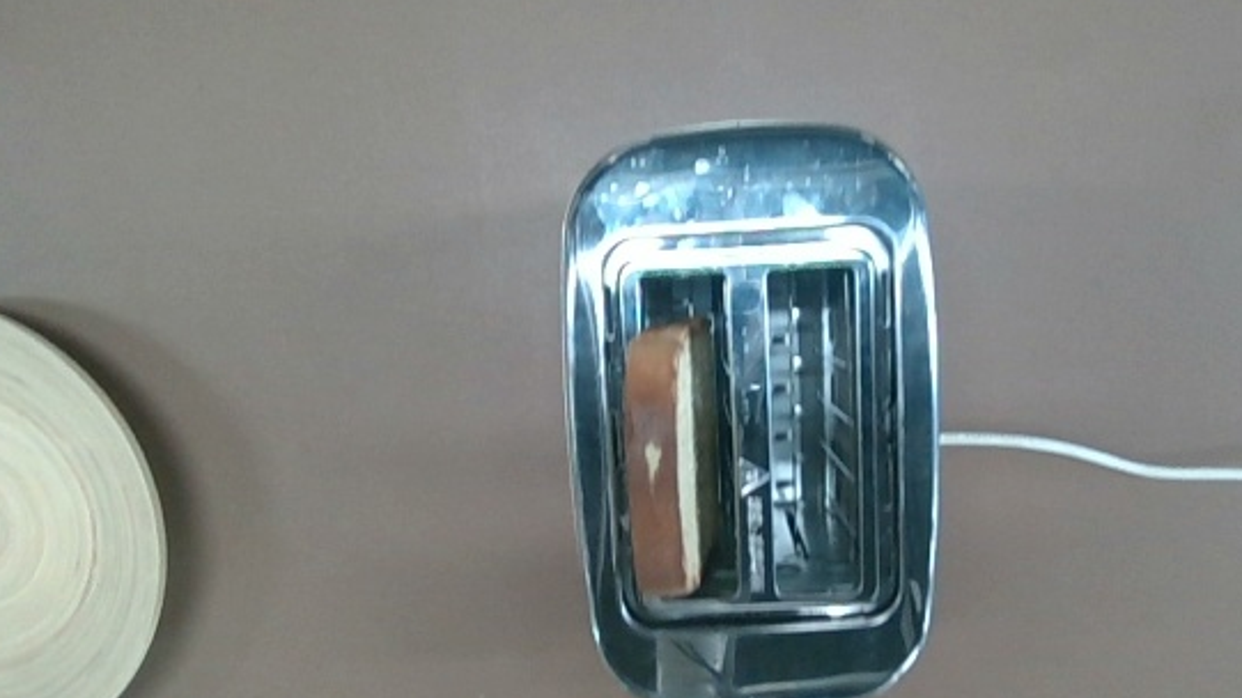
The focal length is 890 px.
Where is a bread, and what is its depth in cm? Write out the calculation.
Location: (671, 409)
Edges: (668, 325), (674, 596)
Size in pixels = √((674 - 668)² + (596 - 325)²) = 271 px
Physical size ≈ 10.3 cm
Depth = focal length · physical size / size in pixels = 890 · 10.3 / 271 = 33.8 cm
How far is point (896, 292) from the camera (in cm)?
36.0
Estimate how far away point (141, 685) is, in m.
0.591
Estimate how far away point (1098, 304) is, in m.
0.535
